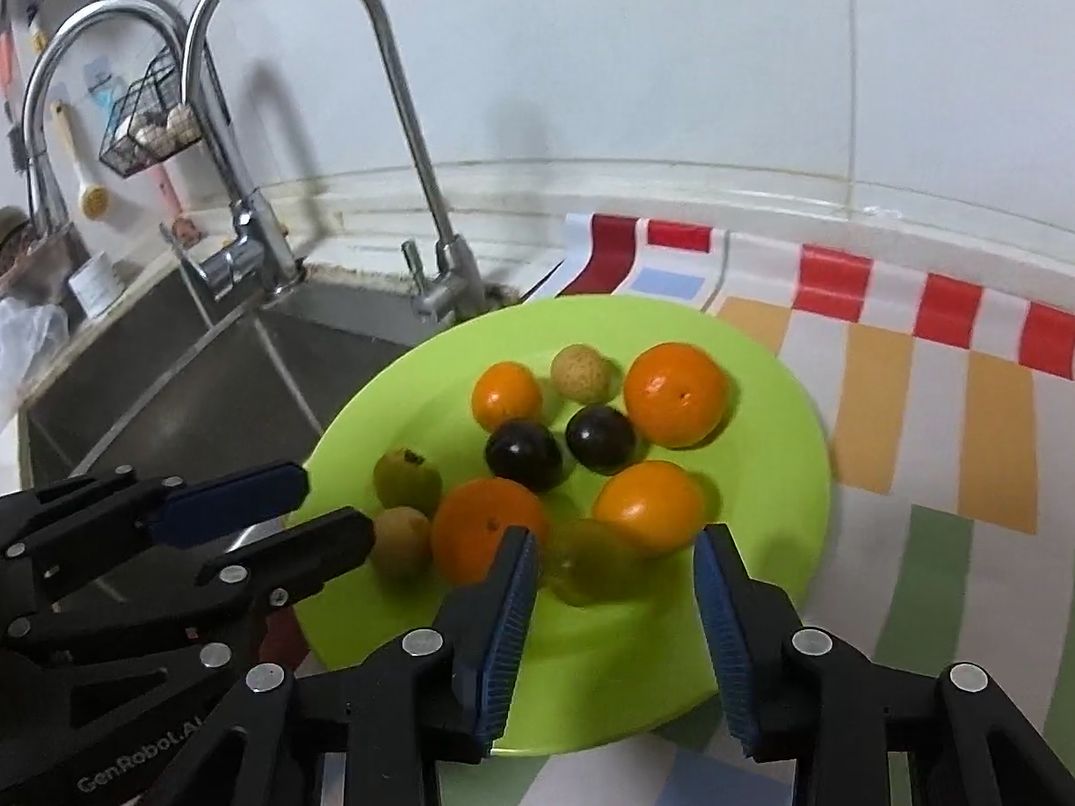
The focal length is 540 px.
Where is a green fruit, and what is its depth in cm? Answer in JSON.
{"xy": [590, 565], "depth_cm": 15.9}
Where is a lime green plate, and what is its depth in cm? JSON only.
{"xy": [605, 672], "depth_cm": 14.7}
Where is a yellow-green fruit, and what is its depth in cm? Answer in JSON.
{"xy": [399, 557], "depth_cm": 17.7}
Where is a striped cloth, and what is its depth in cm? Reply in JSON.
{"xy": [1064, 505], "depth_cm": 16.6}
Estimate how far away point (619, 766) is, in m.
0.135
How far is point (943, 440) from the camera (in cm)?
20.4
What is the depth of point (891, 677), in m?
0.071
